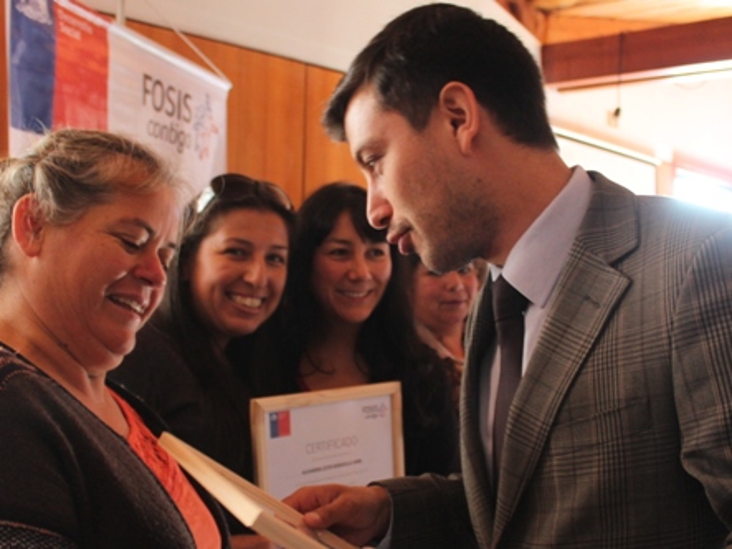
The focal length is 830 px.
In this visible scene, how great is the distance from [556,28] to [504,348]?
5.51 m

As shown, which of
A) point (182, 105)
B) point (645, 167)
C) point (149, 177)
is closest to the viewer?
point (149, 177)

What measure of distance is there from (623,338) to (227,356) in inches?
54.7

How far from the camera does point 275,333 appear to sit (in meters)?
2.25

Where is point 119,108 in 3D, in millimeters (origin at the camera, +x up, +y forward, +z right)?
(486, 2453, -720)

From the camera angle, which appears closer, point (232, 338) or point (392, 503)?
point (392, 503)

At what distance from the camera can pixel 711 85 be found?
8575mm

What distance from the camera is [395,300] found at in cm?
237

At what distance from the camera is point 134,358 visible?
1.83 meters

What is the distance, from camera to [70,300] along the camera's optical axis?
1108 millimetres

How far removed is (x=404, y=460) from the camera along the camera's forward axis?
2.09 m

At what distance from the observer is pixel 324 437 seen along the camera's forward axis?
189 cm

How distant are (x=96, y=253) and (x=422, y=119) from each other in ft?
1.60

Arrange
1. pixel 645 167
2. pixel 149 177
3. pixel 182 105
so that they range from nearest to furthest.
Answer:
pixel 149 177 → pixel 182 105 → pixel 645 167

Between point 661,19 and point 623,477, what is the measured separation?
5.99 meters

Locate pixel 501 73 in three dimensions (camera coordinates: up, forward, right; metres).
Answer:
(0.29, 1.19, 0.19)

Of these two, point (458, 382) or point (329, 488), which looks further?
point (458, 382)

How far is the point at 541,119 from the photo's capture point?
47.9 inches

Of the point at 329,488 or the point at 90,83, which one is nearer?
the point at 329,488

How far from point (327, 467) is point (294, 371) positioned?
39 centimetres

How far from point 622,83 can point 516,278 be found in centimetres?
510

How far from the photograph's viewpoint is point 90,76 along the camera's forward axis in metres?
2.32

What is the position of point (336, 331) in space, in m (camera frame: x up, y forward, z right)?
(-0.16, 2.31, -0.08)
